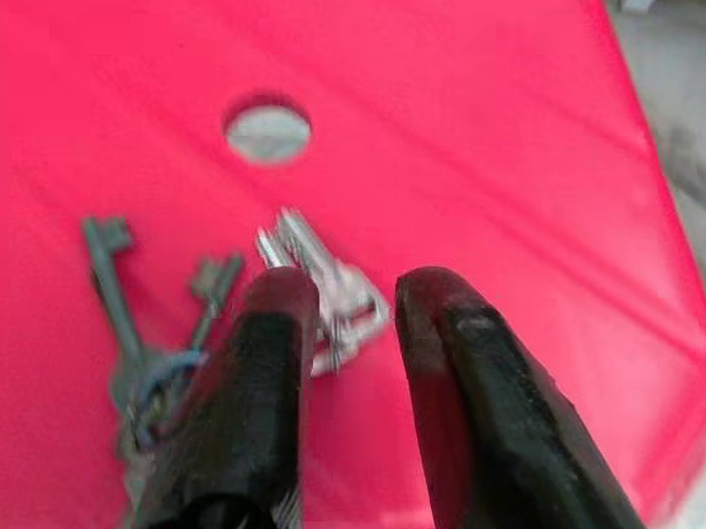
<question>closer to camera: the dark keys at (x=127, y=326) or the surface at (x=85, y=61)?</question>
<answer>the dark keys at (x=127, y=326)</answer>
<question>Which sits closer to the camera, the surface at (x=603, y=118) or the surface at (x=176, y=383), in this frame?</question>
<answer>the surface at (x=176, y=383)</answer>
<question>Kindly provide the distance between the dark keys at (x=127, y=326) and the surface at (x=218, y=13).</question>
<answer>13 centimetres</answer>
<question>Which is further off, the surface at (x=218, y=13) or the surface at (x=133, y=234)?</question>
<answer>the surface at (x=218, y=13)</answer>
